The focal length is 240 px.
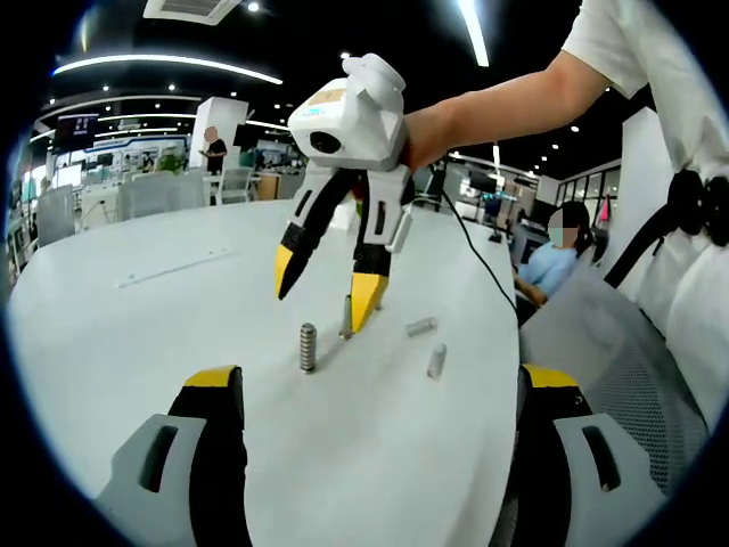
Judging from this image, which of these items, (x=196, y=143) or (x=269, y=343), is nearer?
(x=269, y=343)

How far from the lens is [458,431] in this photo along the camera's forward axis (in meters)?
0.178

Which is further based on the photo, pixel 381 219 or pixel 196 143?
pixel 196 143

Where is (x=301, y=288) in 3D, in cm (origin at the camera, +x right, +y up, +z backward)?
(-12.3, -3.6, -38.3)

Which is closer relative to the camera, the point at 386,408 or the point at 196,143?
the point at 386,408

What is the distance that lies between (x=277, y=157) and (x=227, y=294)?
656.7cm

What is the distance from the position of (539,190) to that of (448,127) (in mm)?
6874

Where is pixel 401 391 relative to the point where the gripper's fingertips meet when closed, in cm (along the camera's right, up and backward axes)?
(2.2, -6.8, -10.7)

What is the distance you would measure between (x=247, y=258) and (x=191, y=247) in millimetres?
162

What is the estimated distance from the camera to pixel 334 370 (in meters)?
0.235

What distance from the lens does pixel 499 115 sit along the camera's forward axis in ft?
0.611

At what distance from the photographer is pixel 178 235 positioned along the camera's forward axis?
0.494m

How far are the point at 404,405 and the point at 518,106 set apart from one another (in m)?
0.324

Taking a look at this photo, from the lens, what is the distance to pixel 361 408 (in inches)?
7.67

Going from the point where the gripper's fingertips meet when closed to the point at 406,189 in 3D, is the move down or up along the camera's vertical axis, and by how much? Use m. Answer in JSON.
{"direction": "up", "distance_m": 0.116}

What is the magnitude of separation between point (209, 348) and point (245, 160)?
414.7 centimetres

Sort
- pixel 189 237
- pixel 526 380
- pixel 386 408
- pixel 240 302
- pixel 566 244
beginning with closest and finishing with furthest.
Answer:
pixel 526 380, pixel 386 408, pixel 240 302, pixel 189 237, pixel 566 244

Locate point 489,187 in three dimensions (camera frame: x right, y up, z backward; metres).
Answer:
(2.260, 1.590, -4.286)

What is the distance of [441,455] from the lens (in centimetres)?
15.3

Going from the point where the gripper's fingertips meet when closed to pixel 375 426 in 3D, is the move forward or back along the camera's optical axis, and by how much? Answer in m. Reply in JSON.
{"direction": "forward", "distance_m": 0.062}

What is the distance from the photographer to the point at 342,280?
439 mm

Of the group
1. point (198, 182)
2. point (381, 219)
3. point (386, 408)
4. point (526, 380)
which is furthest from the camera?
point (198, 182)

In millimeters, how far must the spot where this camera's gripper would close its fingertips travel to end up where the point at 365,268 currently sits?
83

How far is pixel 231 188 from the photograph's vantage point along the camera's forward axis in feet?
8.440

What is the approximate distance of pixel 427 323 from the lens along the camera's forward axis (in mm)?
335

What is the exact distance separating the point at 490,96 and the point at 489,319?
0.349m

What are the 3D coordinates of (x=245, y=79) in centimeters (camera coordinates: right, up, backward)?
(-261.0, 375.2, -319.5)
